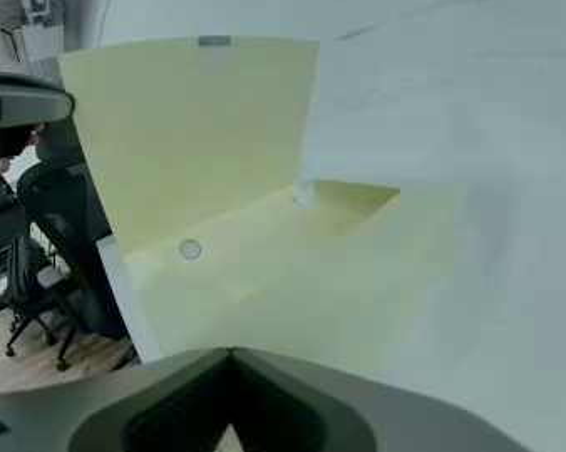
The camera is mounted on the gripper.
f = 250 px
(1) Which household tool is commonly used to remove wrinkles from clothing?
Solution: An iron
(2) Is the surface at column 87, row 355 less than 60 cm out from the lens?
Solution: no
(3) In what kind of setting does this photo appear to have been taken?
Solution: An office or workspace
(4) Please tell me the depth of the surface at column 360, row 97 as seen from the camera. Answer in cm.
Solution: 55.1 cm
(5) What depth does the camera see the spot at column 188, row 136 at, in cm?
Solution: 26.3 cm
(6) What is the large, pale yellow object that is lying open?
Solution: A folder
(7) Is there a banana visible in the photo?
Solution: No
